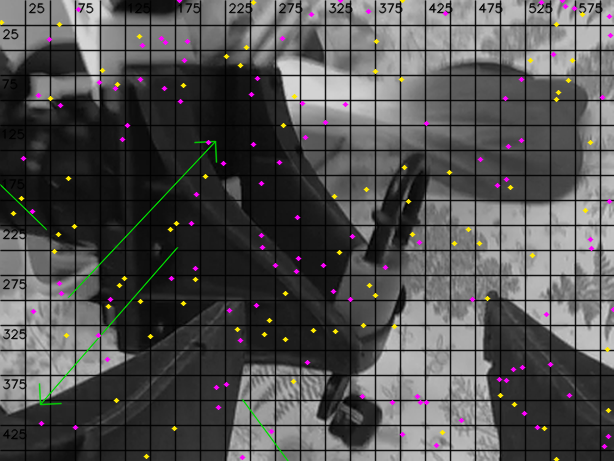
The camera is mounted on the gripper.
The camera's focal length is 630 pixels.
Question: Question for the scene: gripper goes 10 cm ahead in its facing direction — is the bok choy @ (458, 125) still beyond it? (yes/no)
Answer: Yes.

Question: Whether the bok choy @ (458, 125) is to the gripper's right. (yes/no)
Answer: Yes.

